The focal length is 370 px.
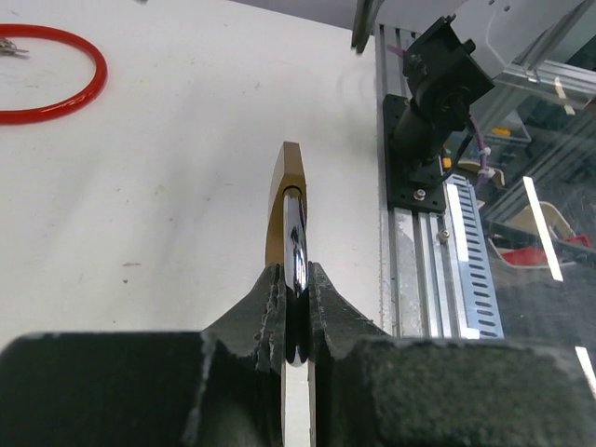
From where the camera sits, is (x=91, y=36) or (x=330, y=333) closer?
(x=330, y=333)

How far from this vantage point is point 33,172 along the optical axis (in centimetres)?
35.5

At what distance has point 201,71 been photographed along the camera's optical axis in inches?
19.00

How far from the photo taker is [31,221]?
1.074ft

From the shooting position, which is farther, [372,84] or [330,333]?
[372,84]

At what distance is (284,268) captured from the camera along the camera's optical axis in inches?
5.01

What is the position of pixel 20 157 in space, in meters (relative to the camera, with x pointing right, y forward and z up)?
(-0.279, 0.361, 0.069)

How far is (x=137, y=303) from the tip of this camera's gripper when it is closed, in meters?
0.21

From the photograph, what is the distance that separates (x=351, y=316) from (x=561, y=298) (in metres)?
0.42

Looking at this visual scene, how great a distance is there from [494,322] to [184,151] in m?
0.37

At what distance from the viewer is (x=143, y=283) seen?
31.7 cm

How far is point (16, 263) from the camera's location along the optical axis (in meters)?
0.30

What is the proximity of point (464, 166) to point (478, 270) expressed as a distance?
163 millimetres

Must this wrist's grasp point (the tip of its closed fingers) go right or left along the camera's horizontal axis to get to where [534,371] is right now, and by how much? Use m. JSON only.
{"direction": "right", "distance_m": 0.021}

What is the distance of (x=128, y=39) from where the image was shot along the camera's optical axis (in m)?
0.49

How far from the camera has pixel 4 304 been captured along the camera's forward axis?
0.939 ft

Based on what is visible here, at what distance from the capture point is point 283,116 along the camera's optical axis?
465mm

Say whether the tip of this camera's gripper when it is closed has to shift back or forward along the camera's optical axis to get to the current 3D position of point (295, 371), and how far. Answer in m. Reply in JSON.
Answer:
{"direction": "forward", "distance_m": 0.152}

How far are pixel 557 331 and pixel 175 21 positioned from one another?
2.062 feet

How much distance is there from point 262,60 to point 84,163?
28.4cm

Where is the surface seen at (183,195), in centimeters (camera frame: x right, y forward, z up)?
(-11.7, 37.3, 3.3)

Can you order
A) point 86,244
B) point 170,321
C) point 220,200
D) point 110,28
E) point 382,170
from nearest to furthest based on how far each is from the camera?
1. point 170,321
2. point 86,244
3. point 220,200
4. point 382,170
5. point 110,28

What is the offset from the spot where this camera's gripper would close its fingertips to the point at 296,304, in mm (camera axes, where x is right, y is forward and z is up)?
(-1, -36, -6)

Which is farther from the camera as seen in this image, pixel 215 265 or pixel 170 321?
pixel 215 265

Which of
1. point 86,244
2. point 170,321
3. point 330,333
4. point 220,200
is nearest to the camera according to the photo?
point 330,333

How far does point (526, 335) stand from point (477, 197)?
175 millimetres

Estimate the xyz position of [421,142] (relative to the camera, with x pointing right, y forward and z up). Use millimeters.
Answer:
(144, 426, 100)
